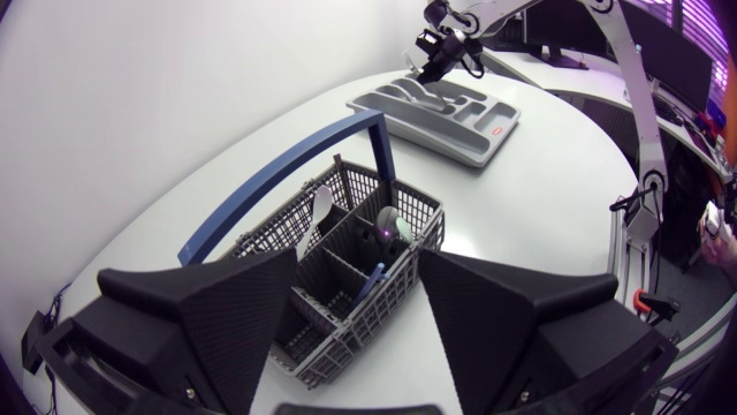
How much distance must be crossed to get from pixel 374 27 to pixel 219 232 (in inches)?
40.04

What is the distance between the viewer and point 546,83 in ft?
2.504

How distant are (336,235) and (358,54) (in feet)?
2.808

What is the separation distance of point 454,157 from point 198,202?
552 millimetres

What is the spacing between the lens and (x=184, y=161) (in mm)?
592

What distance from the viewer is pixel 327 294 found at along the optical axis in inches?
11.45

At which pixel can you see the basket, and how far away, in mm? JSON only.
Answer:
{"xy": [347, 247], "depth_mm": 281}

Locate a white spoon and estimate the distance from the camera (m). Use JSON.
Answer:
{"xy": [317, 216], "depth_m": 0.297}

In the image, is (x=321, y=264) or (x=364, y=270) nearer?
(x=321, y=264)

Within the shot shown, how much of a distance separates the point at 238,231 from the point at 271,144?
0.915 feet

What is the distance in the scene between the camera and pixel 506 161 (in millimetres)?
462

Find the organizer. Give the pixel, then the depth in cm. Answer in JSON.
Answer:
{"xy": [475, 125], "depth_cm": 51.1}

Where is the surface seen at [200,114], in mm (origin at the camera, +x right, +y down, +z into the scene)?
(-413, -194, 581)

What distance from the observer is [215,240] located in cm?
14.6

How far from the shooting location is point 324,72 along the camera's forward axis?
83.0cm

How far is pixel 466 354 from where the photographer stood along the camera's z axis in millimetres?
66

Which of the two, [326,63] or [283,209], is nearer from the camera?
[283,209]

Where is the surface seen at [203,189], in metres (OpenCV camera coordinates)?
(-0.365, 0.003, 0.541)

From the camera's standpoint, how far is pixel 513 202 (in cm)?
38.7
